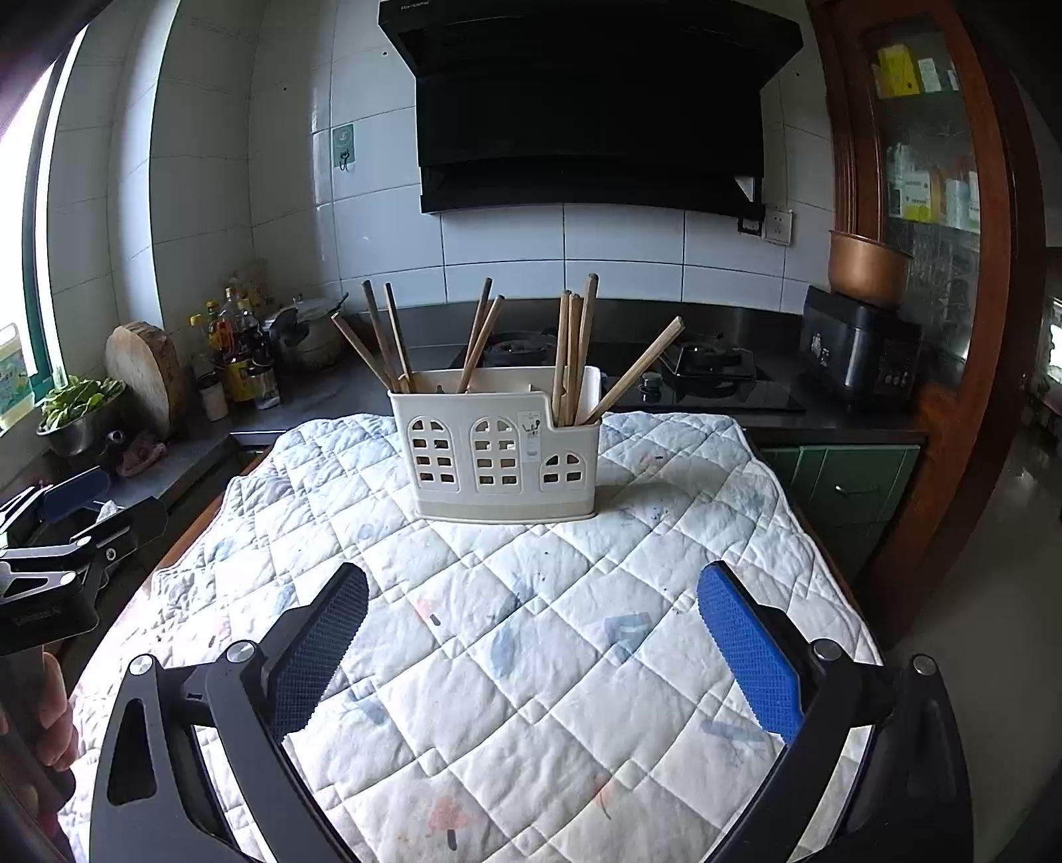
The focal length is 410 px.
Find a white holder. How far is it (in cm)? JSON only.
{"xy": [484, 453], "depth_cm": 38.0}
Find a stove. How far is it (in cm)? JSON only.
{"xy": [709, 376], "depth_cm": 81.6}
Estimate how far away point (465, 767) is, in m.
0.20
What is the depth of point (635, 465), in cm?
50.2
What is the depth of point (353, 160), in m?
0.87
